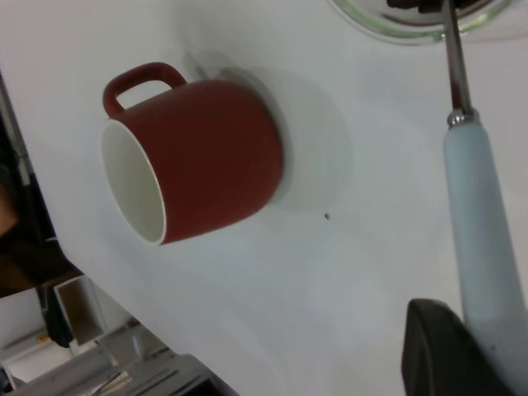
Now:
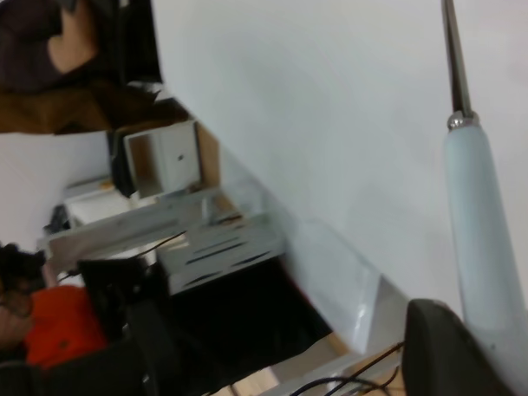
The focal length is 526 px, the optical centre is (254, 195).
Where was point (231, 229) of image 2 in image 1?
[162, 361]
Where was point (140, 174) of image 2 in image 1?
[75, 320]
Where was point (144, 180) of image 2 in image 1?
[80, 326]
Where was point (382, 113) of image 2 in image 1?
[196, 274]
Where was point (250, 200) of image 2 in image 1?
hidden
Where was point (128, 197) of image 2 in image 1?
[66, 346]
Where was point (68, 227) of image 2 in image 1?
[9, 390]
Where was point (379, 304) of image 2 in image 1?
out of view
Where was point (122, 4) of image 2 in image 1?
[25, 183]
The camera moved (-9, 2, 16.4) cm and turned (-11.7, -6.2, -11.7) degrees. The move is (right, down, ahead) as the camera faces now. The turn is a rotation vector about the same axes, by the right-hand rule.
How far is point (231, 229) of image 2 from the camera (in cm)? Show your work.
Match in image 1: (162, 361)
Lens distortion: small
Corrected for the turn = (162, 361) rotated by (11.7, 6.2, 11.7) degrees = (203, 233)
Disparity in x = 203 - 231 = -28 px
Pixels from centre = 203 - 254 = -51 px
Depth = (focal length · move right - pixels from centre · move ahead) / disparity = (526 · (-9) - (-51) · 16.4) / (-28) = (-4734 - (-836.4)) / (-28) = -3897.6 / (-28) = 139.2 cm
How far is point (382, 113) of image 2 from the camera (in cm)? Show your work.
Match in image 1: (196, 274)
Lens distortion: small
Corrected for the turn = (196, 274) rotated by (11.7, 6.2, 11.7) degrees = (249, 159)
Disparity in x = 249 - 382 = -133 px
Pixels from centre = 249 - 254 = -5 px
Depth = (focal length · move right - pixels from centre · move ahead) / disparity = (526 · (-9) - (-5) · 16.4) / (-133) = (-4734 - (-82)) / (-133) = -4652 / (-133) = 35.0 cm
